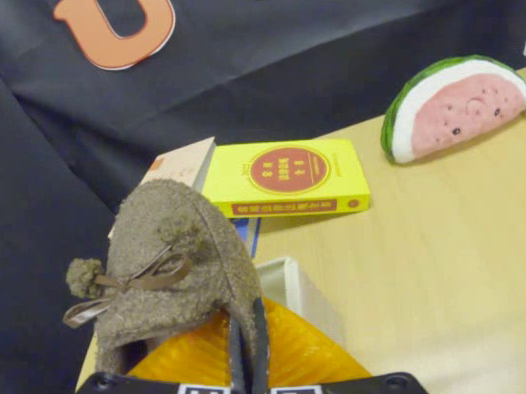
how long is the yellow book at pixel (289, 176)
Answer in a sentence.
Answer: Along its longest axis, the yellow book at pixel (289, 176) measures 26.5 cm.
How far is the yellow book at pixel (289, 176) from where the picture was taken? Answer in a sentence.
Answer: The distance from the camera to the yellow book at pixel (289, 176) comes out to 52.4 cm.
